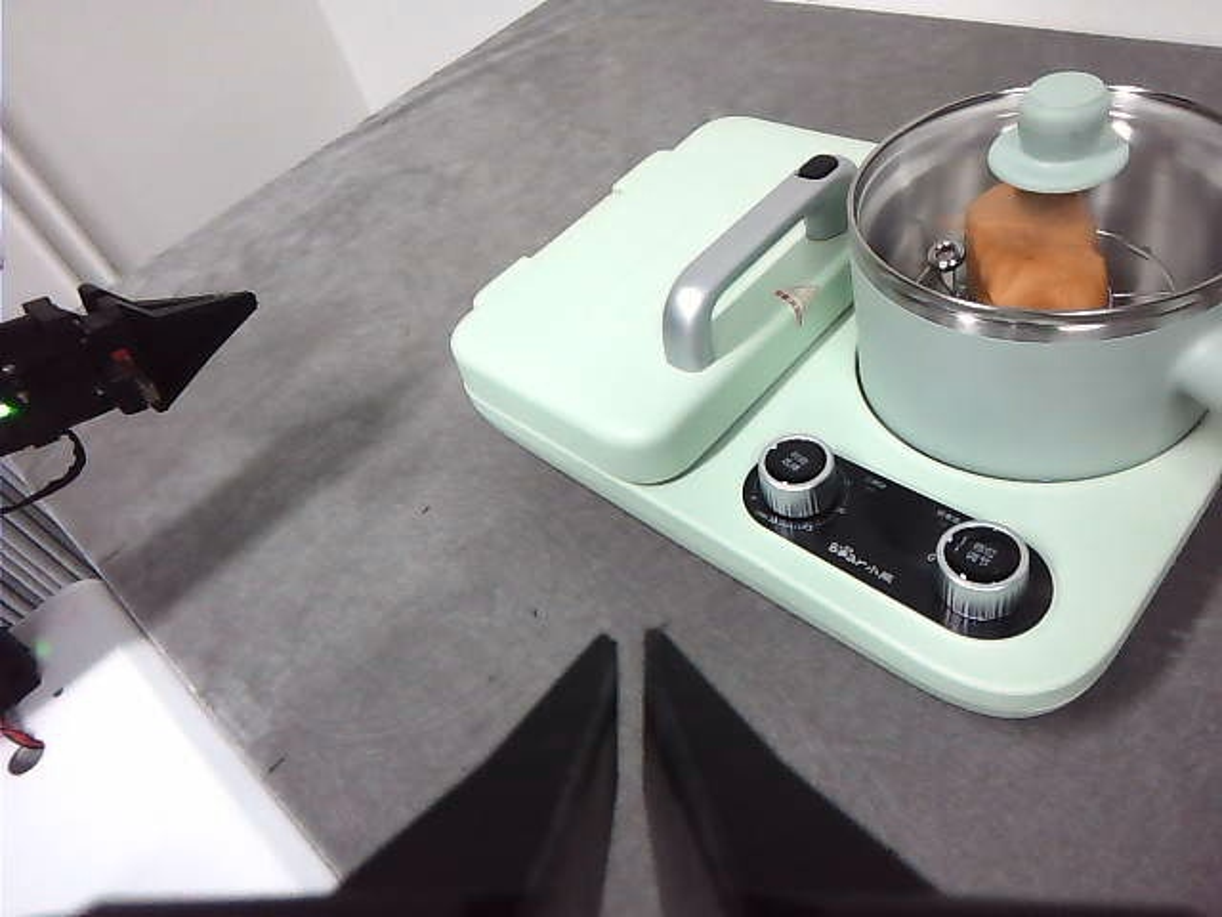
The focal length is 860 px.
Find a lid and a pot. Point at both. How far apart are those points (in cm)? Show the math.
Lid: at (1041, 138), depth ≈ 31.7 cm
Pot: at (1007, 392), depth ≈ 33.0 cm
Difference across the image ≈ 9.2 cm
Depth difference = 33.0 - 31.7 = 1.3 cm
Straight-line distance = √(difference across the image² + depth difference²) = √(9.2² + 1.3²) = 9.3 cm
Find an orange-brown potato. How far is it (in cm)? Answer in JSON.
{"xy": [1033, 247], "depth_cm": 33.7}
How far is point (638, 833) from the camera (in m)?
0.36
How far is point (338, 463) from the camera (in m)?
0.56
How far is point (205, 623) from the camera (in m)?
0.50
